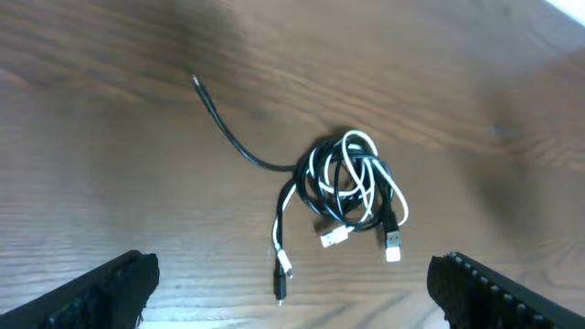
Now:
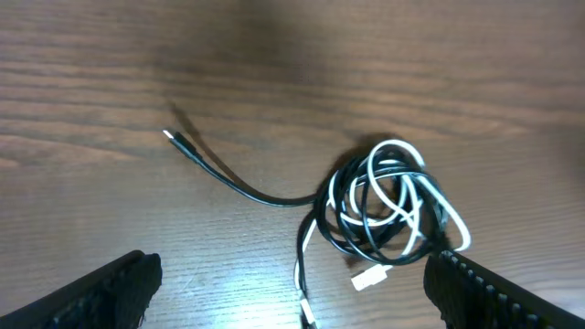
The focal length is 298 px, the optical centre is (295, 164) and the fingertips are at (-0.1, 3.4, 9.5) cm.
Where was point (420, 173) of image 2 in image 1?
[376, 159]
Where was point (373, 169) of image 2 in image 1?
[346, 149]
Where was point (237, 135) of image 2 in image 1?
[239, 103]
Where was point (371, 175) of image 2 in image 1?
[345, 152]
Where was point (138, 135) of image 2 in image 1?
[151, 83]
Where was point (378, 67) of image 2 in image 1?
[349, 77]
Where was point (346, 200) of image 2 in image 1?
[322, 172]
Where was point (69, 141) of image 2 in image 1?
[85, 73]
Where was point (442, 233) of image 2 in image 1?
[389, 208]
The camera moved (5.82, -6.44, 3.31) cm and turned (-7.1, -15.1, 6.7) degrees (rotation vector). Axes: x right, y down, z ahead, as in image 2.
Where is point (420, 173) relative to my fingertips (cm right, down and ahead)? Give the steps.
Match in image 1: (376, 159)
Lens distortion: small
Without the rotation = (376, 159) rotated by (7.1, 15.1, -6.7) degrees = (467, 103)
Shift in y = 103 - 173 = -70 px
Pixels from centre = 103 - 164 = -61 px
Depth = (focal length * move down - pixels from centre * move ahead) / shift = (298 * (-6.44) - (-61) * 3.31) / (-70) = (-1919.12 - (-201.91)) / (-70) = -1717.21 / (-70) = 24.5 cm
Right of the camera = (x - centre x) * depth / focal length = (420 - 295) * 24.5 / 298 = 10.3 cm
Down from the camera = (y - centre y) * depth / focal length = (173 - 164) * 24.5 / 298 = 0.7 cm
From the fingertips = (right, down, depth) - fingertips = (10.3, 0.7, 24.5) - (-0.1, 3.4, 9.5) = (10.4, -2.7, 15.0) cm
Between the fingers? no
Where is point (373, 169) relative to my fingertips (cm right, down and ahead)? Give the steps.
Match in image 1: (346, 149)
Lens distortion: small
Without the rotation = (346, 149) rotated by (7.1, 15.1, -6.7) degrees = (430, 97)
Shift in y = 97 - 169 = -72 px
Pixels from centre = 97 - 164 = -67 px
Depth = (focal length * move down - pixels from centre * move ahead) / shift = (298 * (-6.44) - (-67) * 3.31) / (-72) = (-1919.12 - (-221.77)) / (-72) = -1697.35 / (-72) = 23.6 cm
Right of the camera = (x - centre x) * depth / focal length = (373 - 295) * 23.6 / 298 = 6.2 cm
Down from the camera = (y - centre y) * depth / focal length = (169 - 164) * 23.6 / 298 = 0.4 cm
From the fingertips = (right, down, depth) - fingertips = (6.2, 0.4, 23.6) - (-0.1, 3.4, 9.5) = (6.3, -3.0, 14.1) cm
Between the fingers? no
